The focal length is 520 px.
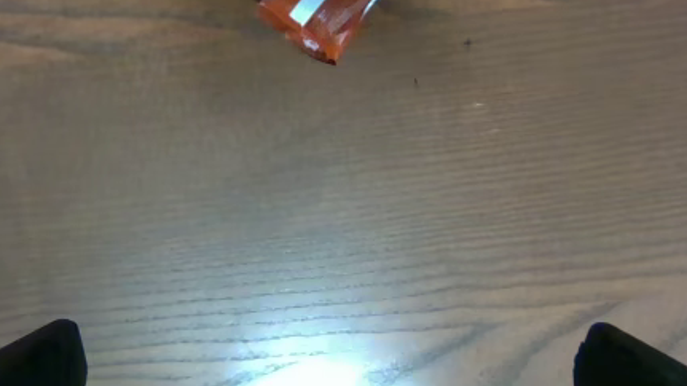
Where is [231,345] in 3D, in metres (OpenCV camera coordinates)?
(-0.061, 0.083, 0.286)

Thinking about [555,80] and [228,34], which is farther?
[555,80]

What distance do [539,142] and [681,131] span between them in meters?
0.093

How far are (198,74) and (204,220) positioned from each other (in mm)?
79

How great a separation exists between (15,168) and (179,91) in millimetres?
93

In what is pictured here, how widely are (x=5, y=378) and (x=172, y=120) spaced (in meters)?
0.212

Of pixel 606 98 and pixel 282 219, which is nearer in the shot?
pixel 282 219

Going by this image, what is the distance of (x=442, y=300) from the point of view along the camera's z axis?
30.2 cm

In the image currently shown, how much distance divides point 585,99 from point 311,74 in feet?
0.535

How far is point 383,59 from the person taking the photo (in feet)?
0.942

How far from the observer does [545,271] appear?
310mm

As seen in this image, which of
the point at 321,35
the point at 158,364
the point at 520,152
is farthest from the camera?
the point at 520,152

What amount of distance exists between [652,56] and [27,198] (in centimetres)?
36.4

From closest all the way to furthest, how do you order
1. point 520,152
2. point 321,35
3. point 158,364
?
point 321,35
point 158,364
point 520,152

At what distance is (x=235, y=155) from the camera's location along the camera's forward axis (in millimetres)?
279

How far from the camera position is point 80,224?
0.269m

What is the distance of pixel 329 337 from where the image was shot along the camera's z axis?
293 mm

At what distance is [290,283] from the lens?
0.945 feet

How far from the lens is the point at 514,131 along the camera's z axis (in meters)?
0.301

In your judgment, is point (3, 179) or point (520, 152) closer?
point (3, 179)

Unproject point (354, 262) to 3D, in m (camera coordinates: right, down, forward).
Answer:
(0.006, 0.038, 0.293)

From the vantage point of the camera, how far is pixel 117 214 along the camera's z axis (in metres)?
0.271

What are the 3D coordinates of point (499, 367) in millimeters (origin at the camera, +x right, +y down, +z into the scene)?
(91, 102, 310)
